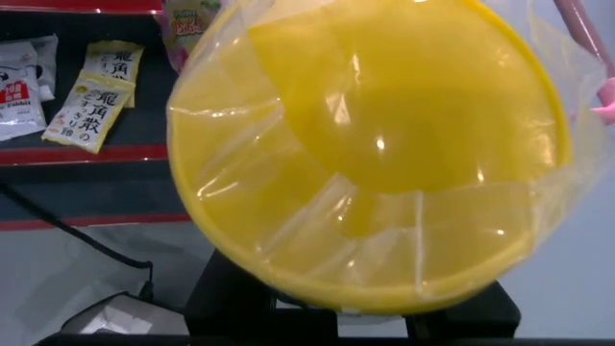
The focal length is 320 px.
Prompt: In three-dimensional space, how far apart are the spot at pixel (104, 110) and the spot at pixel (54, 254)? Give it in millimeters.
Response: about 683 mm

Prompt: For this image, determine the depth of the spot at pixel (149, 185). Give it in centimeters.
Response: about 111.7 cm

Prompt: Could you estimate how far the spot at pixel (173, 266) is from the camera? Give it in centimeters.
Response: about 112.8 cm

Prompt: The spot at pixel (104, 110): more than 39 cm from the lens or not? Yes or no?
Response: yes

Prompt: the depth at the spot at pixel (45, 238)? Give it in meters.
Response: about 1.100 m

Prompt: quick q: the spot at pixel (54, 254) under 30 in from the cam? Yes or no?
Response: no

